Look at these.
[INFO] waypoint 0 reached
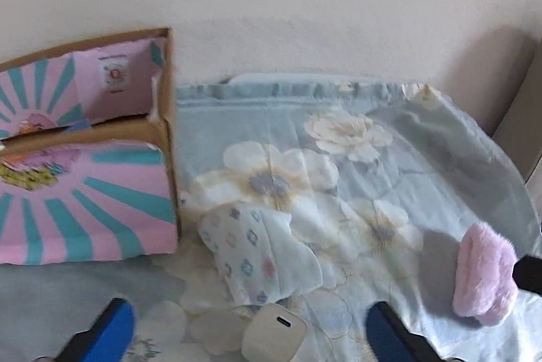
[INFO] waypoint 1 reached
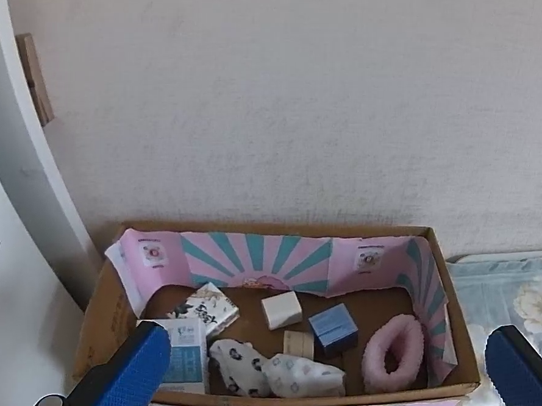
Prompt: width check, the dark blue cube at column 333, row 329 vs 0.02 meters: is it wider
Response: yes

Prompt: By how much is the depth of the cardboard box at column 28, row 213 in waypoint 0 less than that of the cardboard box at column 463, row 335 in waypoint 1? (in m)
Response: 0.125 meters

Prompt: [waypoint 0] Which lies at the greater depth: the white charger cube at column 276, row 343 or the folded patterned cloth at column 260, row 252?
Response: the folded patterned cloth

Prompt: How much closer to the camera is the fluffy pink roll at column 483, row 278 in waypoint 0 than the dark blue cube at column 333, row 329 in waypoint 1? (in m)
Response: 0.171 meters

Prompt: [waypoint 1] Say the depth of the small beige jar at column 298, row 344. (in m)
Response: approximately 0.344 meters

